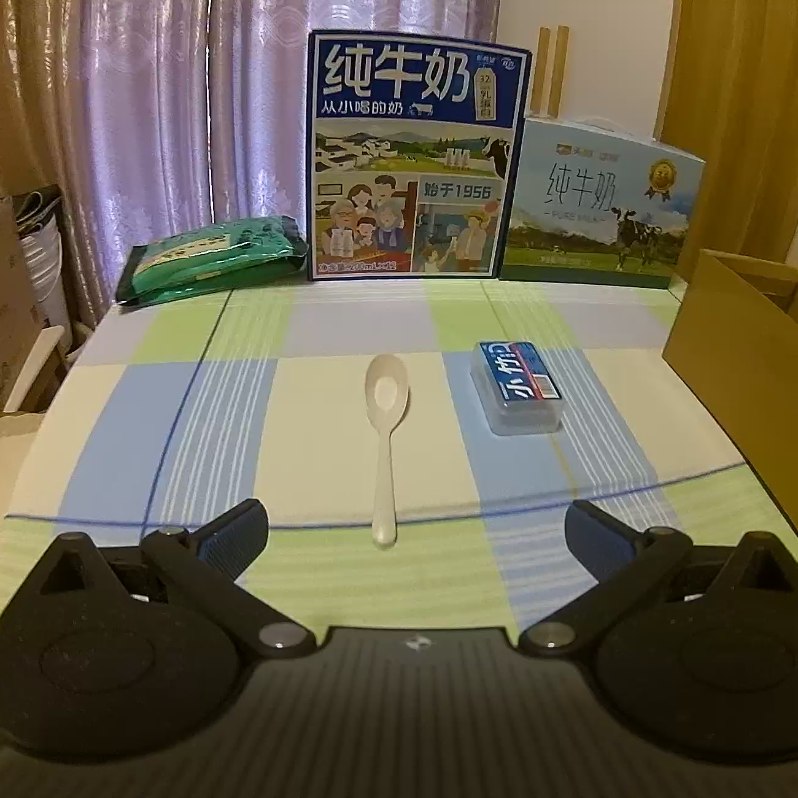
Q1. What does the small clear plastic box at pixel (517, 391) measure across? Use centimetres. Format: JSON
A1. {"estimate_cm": 6.0}

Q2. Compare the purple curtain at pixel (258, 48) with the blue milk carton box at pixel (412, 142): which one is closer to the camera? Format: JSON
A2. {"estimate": "blue milk carton box"}

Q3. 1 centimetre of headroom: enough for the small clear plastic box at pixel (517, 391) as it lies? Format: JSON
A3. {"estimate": false}

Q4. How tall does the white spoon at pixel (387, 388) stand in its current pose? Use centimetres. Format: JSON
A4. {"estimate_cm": 1.9}

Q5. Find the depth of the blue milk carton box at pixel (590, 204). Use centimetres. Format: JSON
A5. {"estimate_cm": 48.8}

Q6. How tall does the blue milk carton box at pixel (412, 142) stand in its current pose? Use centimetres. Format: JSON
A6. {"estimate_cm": 26.5}

